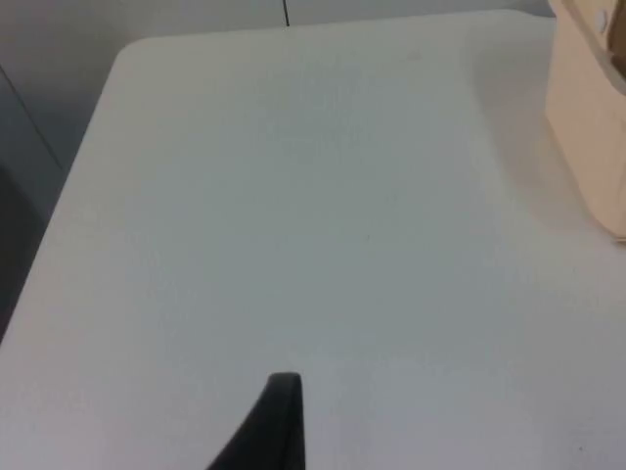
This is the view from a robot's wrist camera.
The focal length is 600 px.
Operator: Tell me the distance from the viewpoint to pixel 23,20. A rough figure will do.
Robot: 76 cm
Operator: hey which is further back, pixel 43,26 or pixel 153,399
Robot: pixel 43,26
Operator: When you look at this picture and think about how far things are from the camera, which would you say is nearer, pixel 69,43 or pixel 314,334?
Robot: pixel 314,334
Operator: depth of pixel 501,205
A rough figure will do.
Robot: 52 cm
